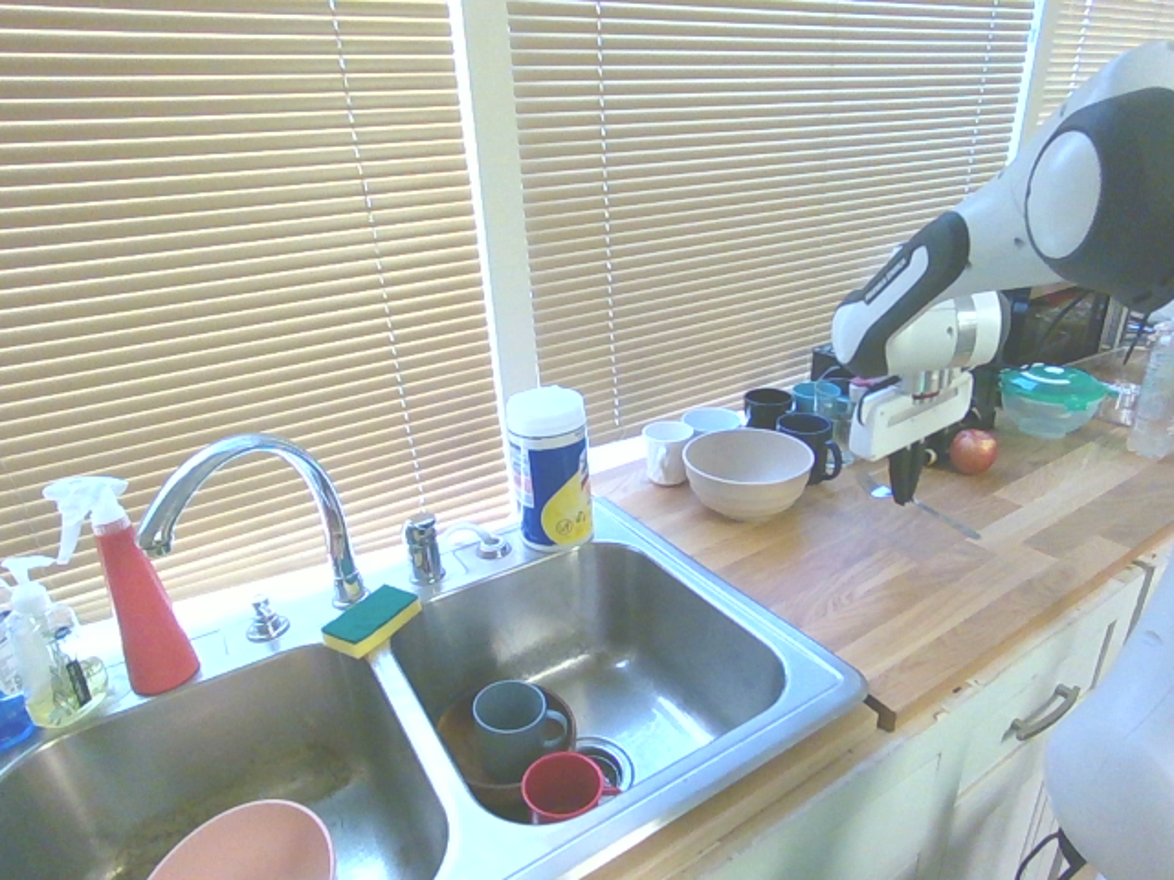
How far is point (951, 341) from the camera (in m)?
0.746
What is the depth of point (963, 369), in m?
0.898
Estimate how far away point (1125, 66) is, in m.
0.445
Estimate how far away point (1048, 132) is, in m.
0.501
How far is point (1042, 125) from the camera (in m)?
0.514
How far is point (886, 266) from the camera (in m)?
0.688
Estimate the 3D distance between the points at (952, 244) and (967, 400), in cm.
41.8
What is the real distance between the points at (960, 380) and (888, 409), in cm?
11.8
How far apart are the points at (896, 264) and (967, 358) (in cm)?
16.6
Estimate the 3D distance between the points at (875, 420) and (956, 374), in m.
0.123
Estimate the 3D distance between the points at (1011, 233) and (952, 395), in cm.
41.4
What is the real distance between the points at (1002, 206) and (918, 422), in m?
0.395
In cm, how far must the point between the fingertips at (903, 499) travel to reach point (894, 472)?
4.9
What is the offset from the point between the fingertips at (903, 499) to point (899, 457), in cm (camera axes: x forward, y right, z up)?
-4.4, -2.4, 5.8
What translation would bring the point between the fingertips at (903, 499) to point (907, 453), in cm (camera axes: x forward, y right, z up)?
-4.6, -1.6, 6.3
